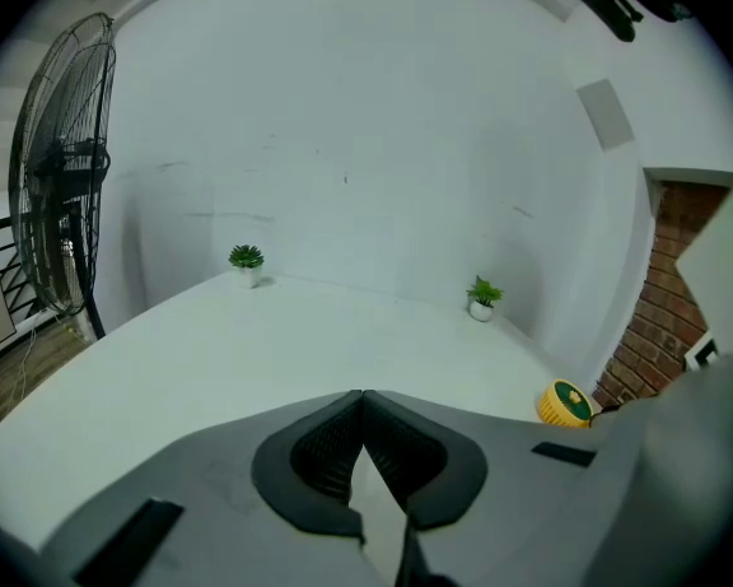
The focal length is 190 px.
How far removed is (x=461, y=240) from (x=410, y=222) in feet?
0.442

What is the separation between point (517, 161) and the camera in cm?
36.8

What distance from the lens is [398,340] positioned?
299 mm

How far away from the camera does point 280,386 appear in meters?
0.172

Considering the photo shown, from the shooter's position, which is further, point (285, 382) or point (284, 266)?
point (284, 266)

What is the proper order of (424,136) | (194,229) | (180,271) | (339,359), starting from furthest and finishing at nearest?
1. (180,271)
2. (194,229)
3. (424,136)
4. (339,359)

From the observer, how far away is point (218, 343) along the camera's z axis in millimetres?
199

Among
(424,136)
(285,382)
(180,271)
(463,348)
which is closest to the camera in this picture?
(285,382)

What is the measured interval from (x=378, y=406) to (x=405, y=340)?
0.731ft

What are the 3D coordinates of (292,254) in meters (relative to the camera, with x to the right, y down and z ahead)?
(-0.178, -0.096, 0.439)

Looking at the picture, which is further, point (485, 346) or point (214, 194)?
point (214, 194)

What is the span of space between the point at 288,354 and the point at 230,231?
15.39 inches

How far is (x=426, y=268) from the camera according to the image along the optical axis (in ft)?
1.506

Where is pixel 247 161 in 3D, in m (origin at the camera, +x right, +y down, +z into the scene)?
(-0.277, -0.317, 0.359)

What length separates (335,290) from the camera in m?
0.429

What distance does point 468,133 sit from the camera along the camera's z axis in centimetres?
35.1

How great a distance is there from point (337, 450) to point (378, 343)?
0.208m

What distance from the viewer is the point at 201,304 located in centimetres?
25.7

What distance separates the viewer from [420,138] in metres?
0.359

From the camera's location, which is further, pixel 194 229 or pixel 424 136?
pixel 194 229

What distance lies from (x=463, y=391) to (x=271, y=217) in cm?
50.0

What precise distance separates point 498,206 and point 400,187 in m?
0.254

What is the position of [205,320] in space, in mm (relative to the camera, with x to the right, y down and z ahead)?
(-234, 38, 228)
